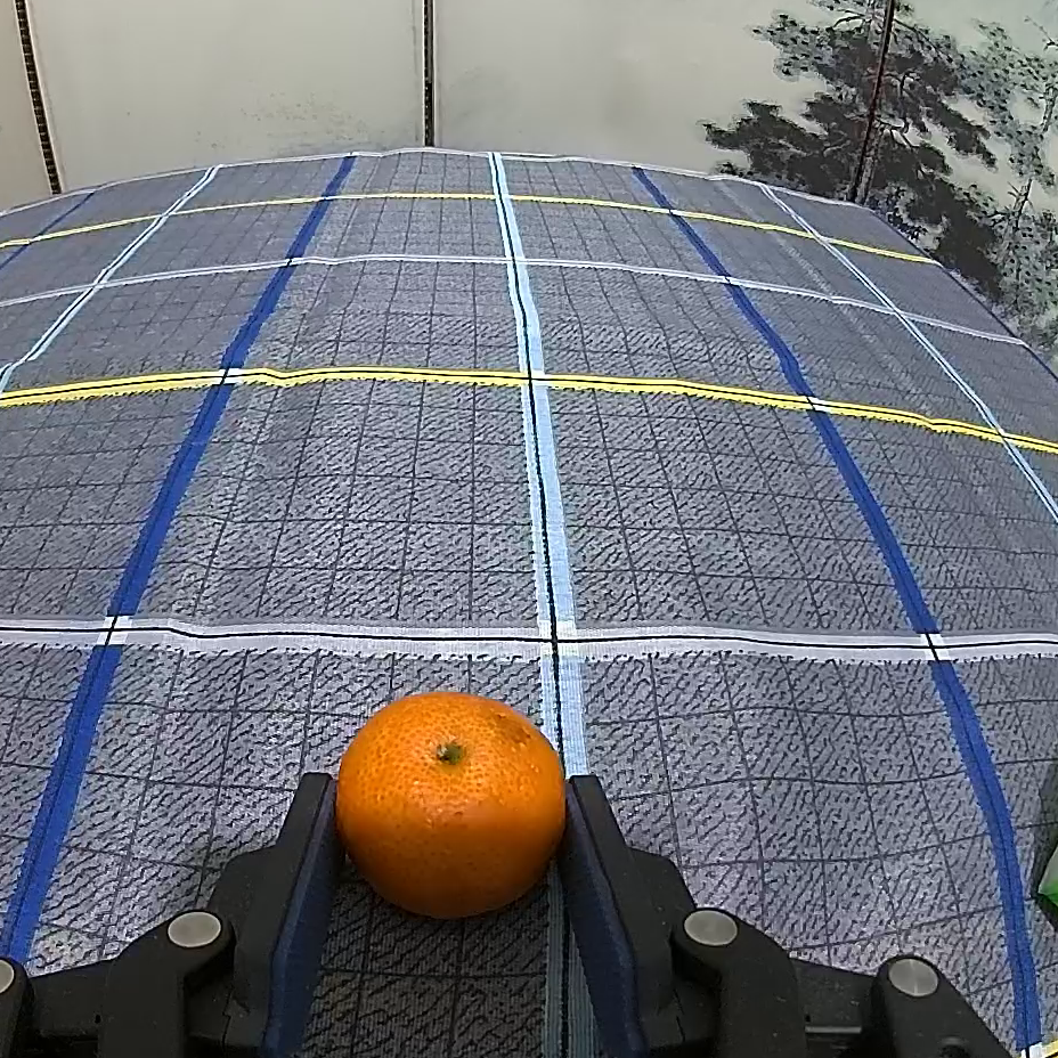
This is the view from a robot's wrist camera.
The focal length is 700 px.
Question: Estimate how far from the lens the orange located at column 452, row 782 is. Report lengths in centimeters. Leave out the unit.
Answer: 10.2

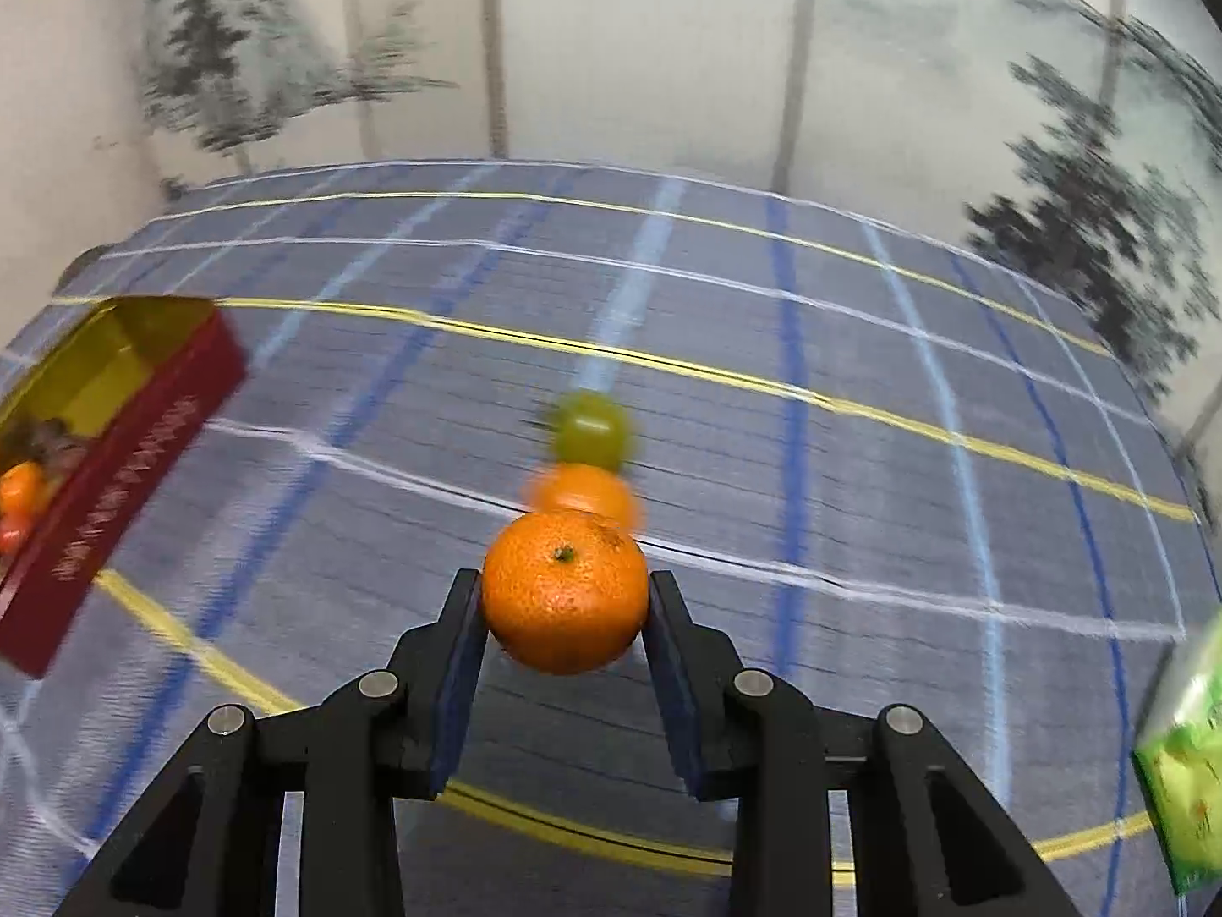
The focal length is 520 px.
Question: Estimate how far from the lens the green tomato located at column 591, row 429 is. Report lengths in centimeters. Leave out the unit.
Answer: 19.4

